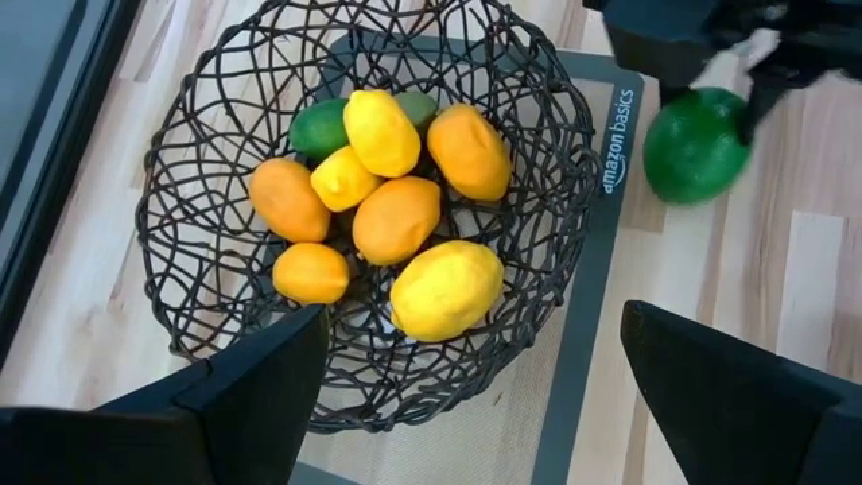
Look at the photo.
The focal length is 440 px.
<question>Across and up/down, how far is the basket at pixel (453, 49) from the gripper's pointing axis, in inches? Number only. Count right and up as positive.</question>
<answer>[0.2, 3.6]</answer>
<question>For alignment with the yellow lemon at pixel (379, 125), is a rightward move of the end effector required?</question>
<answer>no</answer>
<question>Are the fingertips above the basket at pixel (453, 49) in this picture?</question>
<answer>no</answer>
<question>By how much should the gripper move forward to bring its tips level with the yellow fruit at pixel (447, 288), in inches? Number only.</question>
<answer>6.6</answer>
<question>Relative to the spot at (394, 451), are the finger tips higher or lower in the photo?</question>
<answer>higher</answer>
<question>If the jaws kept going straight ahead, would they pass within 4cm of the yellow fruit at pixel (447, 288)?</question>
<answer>no</answer>
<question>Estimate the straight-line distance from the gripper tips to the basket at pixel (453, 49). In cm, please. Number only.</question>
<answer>36.1</answer>
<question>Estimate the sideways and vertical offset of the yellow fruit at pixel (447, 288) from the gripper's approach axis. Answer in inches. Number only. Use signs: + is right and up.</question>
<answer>[-0.1, -2.7]</answer>
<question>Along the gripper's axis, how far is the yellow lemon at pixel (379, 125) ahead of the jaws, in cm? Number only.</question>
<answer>21.5</answer>
